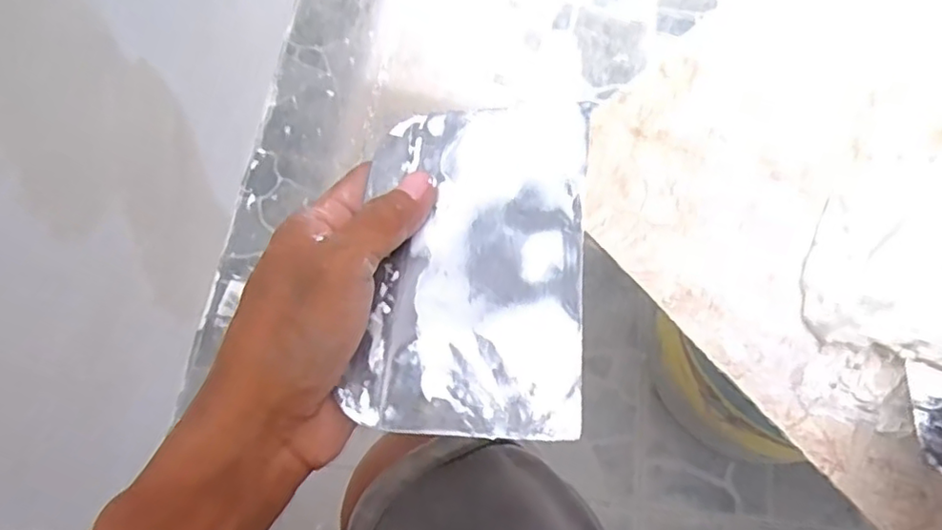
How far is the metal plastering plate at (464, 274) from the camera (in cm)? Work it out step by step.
Opposite edges: (462, 111), (462, 435)
Real size ≈ 13.0 cm
Size in the image = 435 − 111 = 324 px
Focal length ≈ 630 px
Distance = focal length × real size / size in the image = 630 × 13.0 / 324 = 25.3 cm
